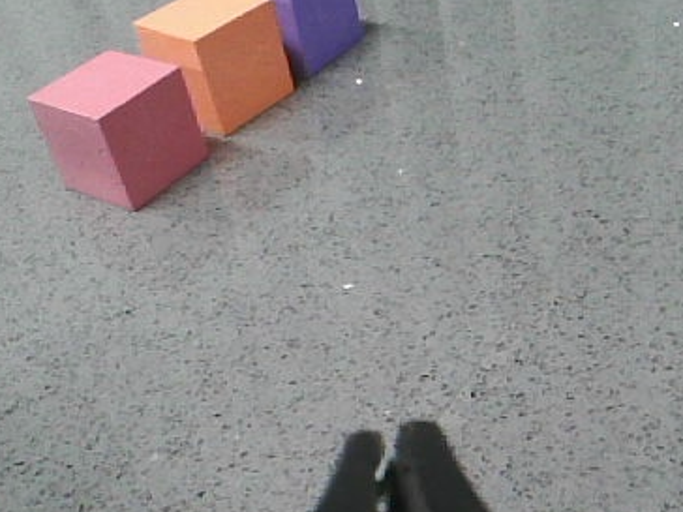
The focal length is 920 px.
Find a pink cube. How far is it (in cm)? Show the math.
Position in the image: (119, 124)
Edges: (91, 60), (154, 196)
Span in pixels = √((154 − 91)² + (196 − 60)²) = 150 px
Real span ≈ 8.5 cm
Depth = focal length × real span / span in pixels = 920 × 8.5 / 150 = 52.1 cm
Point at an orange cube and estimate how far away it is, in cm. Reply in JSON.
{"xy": [218, 32], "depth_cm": 52.5}
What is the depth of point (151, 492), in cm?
34.6
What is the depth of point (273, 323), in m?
0.411
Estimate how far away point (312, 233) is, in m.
0.460
